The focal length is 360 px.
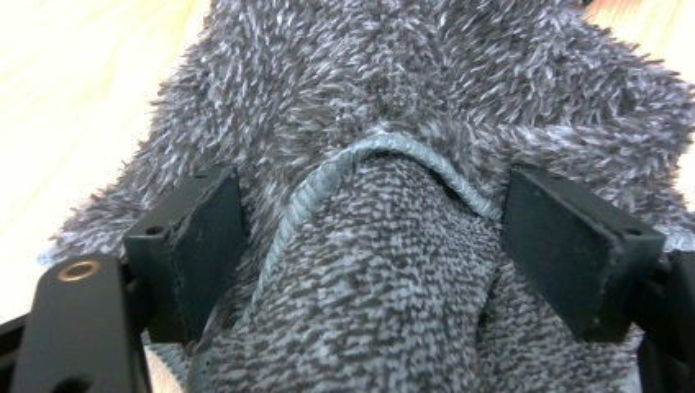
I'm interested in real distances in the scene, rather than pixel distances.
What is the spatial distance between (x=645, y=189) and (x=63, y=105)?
0.187m

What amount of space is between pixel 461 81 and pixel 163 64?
10.9 centimetres

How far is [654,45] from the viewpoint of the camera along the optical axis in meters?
0.139

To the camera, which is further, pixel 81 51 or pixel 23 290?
pixel 81 51

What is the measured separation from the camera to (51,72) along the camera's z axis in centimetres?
13.2

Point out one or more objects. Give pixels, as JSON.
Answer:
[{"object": "sock", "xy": [394, 123]}]

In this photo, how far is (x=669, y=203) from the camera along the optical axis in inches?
3.77

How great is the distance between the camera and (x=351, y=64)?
0.105m

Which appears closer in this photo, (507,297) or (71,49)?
(507,297)

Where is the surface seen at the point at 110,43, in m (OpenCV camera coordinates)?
(-0.093, -0.060, 0.138)

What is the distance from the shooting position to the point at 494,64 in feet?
0.347

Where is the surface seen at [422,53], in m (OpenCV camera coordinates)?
(0.022, -0.043, 0.105)

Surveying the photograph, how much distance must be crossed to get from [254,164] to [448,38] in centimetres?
7.0

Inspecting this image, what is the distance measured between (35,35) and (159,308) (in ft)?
0.467

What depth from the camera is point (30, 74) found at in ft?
0.431

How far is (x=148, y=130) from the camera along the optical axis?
4.33 inches

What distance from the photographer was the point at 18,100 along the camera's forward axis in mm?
126
